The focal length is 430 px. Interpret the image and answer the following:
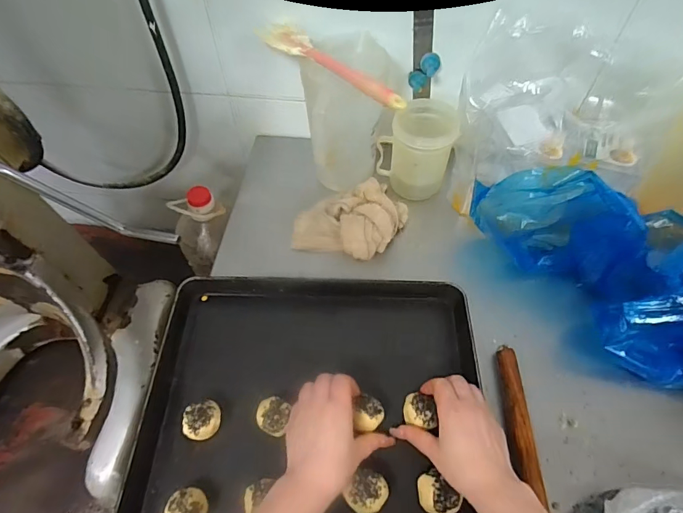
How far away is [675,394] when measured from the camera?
1.733ft

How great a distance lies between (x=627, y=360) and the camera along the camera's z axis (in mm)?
538

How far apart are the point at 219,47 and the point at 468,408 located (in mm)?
644

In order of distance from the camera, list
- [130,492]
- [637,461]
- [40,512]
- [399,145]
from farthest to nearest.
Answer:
[40,512], [399,145], [637,461], [130,492]

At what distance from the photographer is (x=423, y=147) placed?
64.7 centimetres

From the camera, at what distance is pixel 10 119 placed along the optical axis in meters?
0.571

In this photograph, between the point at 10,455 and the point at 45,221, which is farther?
the point at 10,455

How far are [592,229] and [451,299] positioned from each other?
210mm

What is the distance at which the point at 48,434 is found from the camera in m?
0.817

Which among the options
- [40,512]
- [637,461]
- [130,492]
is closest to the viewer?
[130,492]

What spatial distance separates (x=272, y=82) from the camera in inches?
29.19

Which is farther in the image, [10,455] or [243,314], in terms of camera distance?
[10,455]

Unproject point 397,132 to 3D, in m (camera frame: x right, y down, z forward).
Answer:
(0.086, -0.189, 0.648)

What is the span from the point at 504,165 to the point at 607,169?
136 millimetres

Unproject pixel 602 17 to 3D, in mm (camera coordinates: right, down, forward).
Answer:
(343, -314, 559)

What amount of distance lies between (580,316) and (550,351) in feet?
0.245

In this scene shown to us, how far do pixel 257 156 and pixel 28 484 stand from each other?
74.6 cm

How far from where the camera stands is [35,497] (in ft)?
2.603

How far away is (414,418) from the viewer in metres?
0.492

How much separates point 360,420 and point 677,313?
0.390 metres

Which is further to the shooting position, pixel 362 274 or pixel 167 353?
pixel 362 274

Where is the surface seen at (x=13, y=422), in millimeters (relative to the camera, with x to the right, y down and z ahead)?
(-648, 327, 841)

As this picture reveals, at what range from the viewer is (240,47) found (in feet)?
2.269
